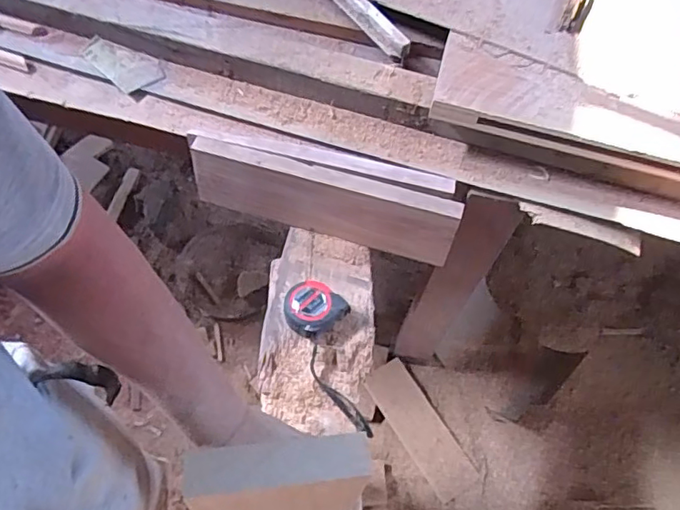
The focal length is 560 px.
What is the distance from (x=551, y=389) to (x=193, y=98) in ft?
3.606

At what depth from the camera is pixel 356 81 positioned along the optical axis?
2.623ft

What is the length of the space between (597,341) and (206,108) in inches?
48.77

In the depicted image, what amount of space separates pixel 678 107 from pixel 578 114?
0.162m

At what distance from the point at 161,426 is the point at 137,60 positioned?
0.877m

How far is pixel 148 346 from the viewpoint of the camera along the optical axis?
1.493ft

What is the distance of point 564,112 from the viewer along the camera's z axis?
0.741 m

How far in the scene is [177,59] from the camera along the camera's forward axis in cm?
84.8

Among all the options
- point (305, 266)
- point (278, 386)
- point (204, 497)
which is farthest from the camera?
point (305, 266)

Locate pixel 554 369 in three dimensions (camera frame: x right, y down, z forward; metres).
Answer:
(0.555, 0.296, 1.437)

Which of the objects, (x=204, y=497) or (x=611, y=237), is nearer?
(x=204, y=497)

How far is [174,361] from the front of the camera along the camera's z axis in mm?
479

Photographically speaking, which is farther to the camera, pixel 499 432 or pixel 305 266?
pixel 499 432

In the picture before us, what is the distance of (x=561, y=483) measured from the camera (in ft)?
4.343

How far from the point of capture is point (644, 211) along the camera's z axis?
0.776 metres

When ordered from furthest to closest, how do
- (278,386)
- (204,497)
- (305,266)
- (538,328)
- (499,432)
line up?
(538,328), (499,432), (305,266), (278,386), (204,497)

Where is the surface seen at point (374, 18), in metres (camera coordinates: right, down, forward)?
(0.054, -0.367, 0.864)

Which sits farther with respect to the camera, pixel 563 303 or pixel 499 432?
pixel 563 303

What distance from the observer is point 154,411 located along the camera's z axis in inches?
52.83

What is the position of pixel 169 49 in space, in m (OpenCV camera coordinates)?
(-0.257, -0.309, 0.837)

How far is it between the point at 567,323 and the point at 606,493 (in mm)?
442

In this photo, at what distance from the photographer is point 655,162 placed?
73.4cm

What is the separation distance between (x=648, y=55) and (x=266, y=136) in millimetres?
571
